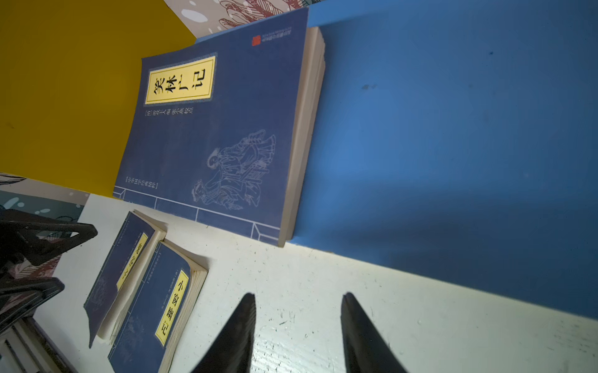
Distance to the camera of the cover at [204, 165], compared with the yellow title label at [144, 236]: closer.
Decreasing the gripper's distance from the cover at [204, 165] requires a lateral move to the left.
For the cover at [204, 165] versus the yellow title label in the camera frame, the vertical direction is up.
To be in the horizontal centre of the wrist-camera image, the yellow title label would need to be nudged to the right.
